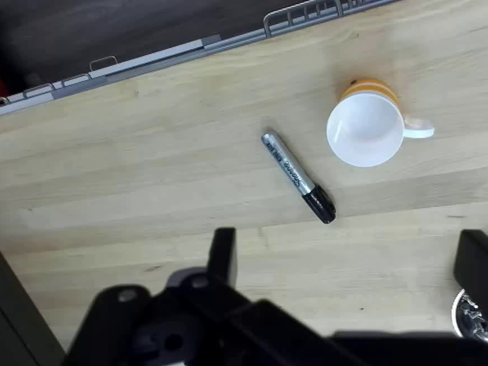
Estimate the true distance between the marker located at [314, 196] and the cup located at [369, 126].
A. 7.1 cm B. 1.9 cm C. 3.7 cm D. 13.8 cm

D

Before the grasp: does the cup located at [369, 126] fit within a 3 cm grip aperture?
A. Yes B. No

B

